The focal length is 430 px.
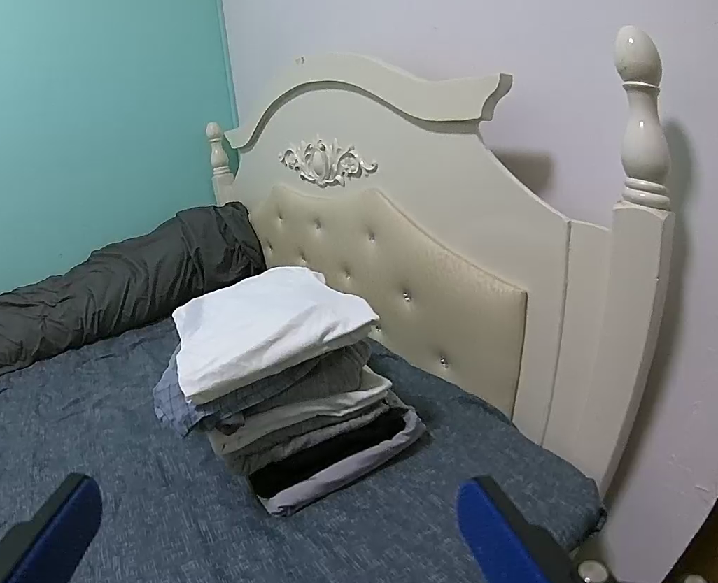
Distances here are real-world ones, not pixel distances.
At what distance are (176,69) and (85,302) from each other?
36.64 inches

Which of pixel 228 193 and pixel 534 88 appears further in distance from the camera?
pixel 228 193

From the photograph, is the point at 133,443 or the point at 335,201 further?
the point at 335,201

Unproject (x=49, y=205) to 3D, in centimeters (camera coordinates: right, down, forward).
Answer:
(-105.4, -35.0, 121.1)

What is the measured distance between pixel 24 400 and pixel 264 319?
851 millimetres

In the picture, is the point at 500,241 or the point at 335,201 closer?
the point at 500,241

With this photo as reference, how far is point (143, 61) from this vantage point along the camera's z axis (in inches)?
50.64

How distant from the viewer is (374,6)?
818mm

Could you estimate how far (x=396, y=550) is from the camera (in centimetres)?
47.0

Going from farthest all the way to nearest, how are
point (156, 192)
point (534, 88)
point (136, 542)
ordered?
point (156, 192)
point (534, 88)
point (136, 542)

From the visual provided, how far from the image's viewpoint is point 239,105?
59.61 inches

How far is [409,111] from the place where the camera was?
27.93 inches

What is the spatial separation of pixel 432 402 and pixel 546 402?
0.206 m

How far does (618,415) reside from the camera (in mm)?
520

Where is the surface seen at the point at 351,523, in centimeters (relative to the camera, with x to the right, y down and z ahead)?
(-0.1, 30.9, 52.1)

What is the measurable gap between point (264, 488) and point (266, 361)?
0.673ft

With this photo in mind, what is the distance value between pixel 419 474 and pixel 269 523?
230mm

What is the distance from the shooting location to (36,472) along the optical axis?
0.620 meters

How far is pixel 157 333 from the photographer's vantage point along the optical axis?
1.175 m

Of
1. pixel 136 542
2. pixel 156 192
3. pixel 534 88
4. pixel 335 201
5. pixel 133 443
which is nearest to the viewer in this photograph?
pixel 136 542

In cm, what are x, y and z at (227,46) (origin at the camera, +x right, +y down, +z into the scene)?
(-45.6, -98.3, 144.3)

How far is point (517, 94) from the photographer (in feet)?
2.118

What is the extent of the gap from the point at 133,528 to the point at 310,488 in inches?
11.51
